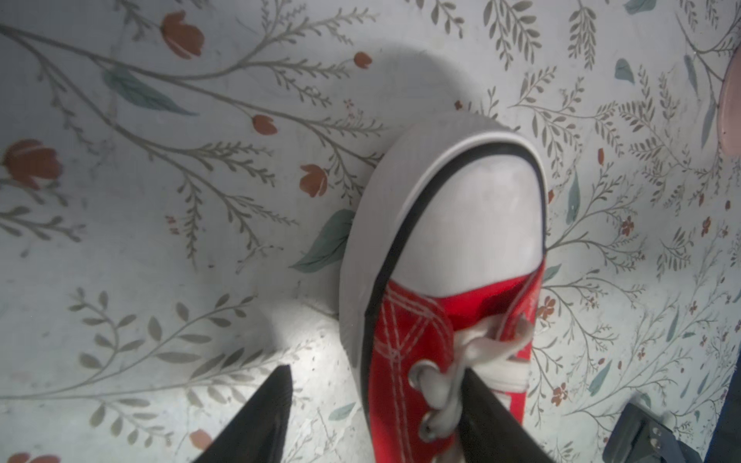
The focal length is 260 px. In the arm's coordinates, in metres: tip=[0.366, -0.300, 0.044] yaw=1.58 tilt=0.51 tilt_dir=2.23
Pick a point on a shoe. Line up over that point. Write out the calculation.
Shoe: pixel (441, 274)
Where the gripper would land: (370, 378)
Offset right in the picture ≈ 0.014 m
Offset up in the picture ≈ 0.042 m
Picture right, in the arm's axes = (cos(yaw), sin(yaw)) = (cos(1.58), sin(1.58)) = (-0.009, 1.000)
Picture up, in the arm's axes = (-sin(yaw), cos(yaw)) = (-1.000, -0.009)
Move = offset right * picture right + offset up * picture up = 0.014 * (-0.009, 1.000) + 0.042 * (-1.000, -0.009) = (-0.042, 0.014) m
Target = tip + move = (0.366, -0.300) + (-0.042, 0.014) = (0.324, -0.286) m
Length of the move = sqrt((-0.042)^2 + 0.014^2) = 0.044 m
Lined up before the move (within 0.02 m)? 0.044 >= 0.02, so no
